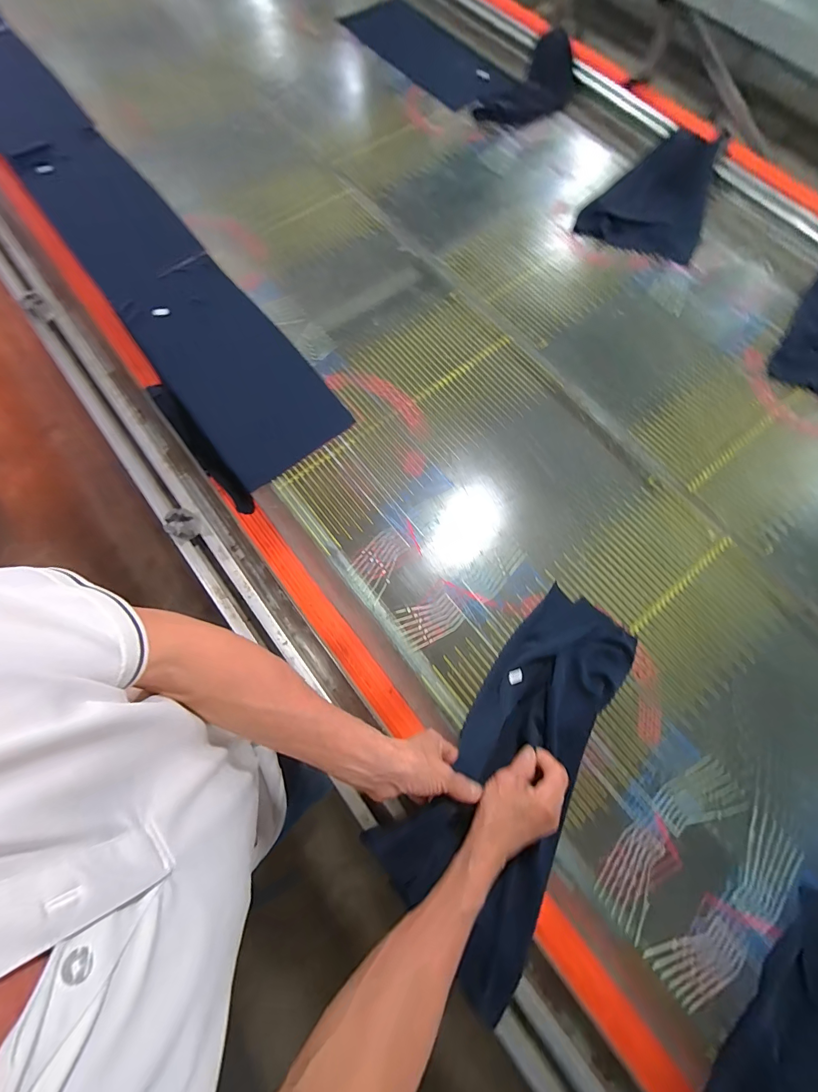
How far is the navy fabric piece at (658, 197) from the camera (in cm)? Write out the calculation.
Opposite edges: (680, 128), (646, 255)
Real size ≈ 26.9 cm
Size in pixels = √((680 − 646)² + (255 − 128)²) = 131 px
Focal length ≈ 380 px
Depth = focal length × real size / size in pixels = 380 × 26.9 / 131 = 78.0 cm
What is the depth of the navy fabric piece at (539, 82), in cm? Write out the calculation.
Opposite edges: (565, 31), (477, 122)
Real size ≈ 30.0 cm
Size in pixels = √((565 − 477)² + (122 − 31)²) = 127 px
Depth = focal length × real size / size in pixels = 380 × 30.0 / 127 = 89.8 cm
